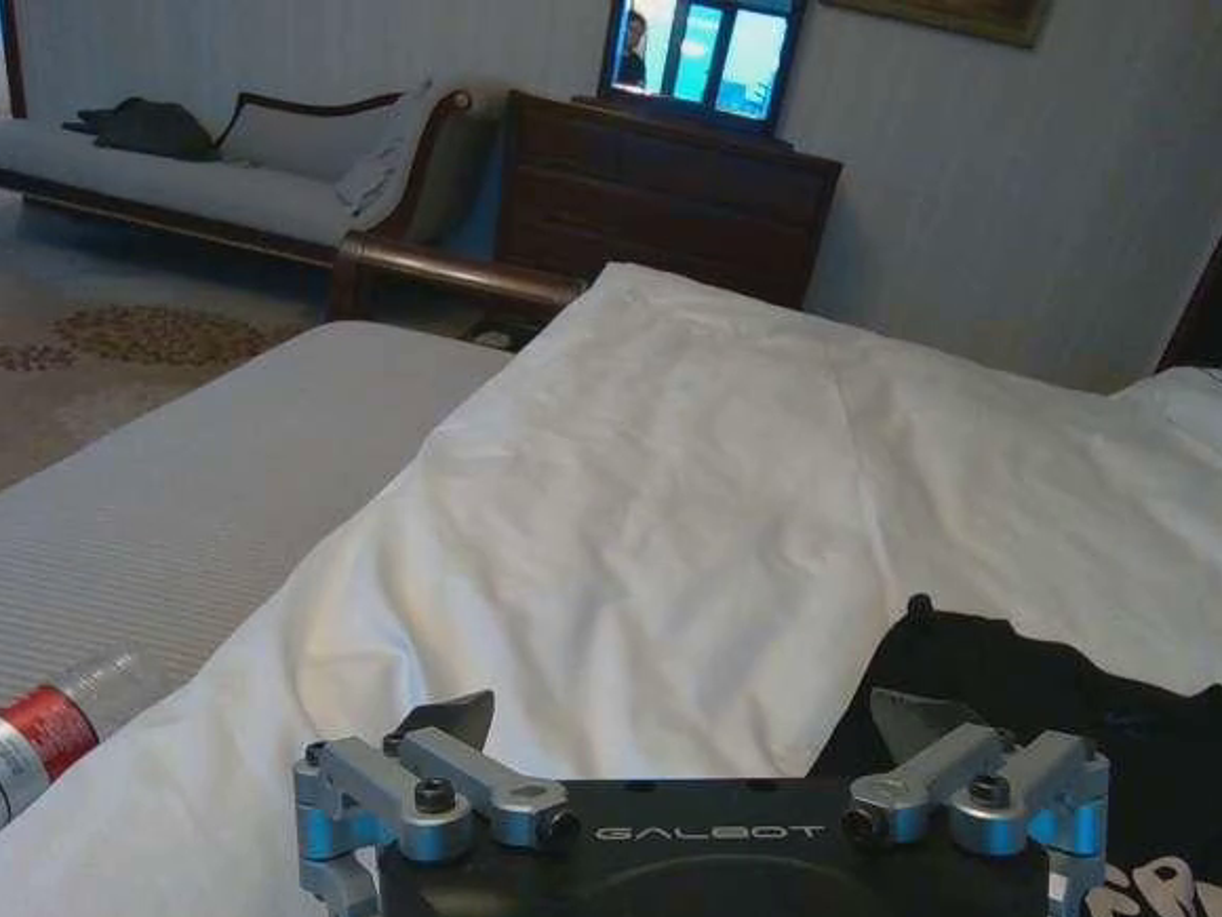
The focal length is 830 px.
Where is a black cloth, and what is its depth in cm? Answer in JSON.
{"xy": [152, 127], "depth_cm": 303.5}
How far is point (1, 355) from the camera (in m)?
2.140
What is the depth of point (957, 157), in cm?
312.3
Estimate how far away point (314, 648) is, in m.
0.452
